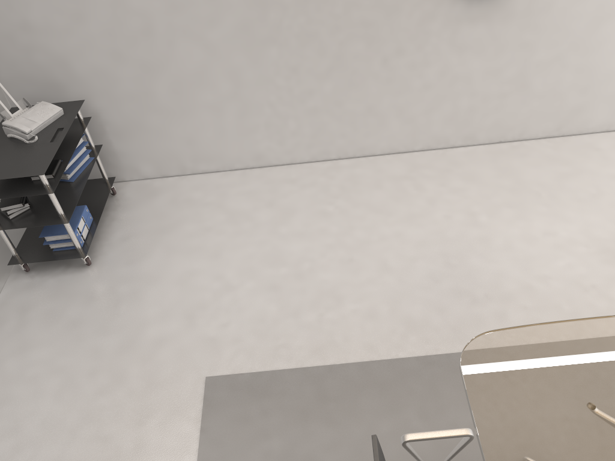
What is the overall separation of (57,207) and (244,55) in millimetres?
1733

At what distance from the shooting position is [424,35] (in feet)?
13.1

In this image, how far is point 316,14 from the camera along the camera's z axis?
3.84 m

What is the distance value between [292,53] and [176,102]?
100 centimetres

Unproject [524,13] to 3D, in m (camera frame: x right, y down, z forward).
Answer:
(1.59, -1.60, 3.91)

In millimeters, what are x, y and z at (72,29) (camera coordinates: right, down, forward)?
(-1683, -1442, 3812)

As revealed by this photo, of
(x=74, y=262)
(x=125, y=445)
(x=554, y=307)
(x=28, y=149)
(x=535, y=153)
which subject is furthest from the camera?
(x=535, y=153)

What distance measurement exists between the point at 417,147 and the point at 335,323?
6.59 feet

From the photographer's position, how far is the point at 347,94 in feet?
14.0

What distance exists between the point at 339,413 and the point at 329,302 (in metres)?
0.78

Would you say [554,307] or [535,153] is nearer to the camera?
[554,307]

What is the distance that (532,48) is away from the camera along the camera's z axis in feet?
13.4

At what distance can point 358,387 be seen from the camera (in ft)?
9.75

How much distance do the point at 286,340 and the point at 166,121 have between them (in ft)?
7.07

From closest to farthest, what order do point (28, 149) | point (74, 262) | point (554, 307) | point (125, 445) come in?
1. point (125, 445)
2. point (554, 307)
3. point (28, 149)
4. point (74, 262)

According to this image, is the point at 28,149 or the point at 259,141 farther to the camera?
the point at 259,141

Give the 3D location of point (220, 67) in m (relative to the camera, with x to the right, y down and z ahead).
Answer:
(-0.67, -1.24, 4.06)

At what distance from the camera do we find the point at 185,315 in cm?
348

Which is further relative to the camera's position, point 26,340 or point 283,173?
point 283,173

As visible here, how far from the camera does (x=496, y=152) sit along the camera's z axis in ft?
14.9

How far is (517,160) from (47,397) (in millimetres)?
3851

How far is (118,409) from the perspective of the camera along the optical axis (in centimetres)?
300

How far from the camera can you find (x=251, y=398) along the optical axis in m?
2.98
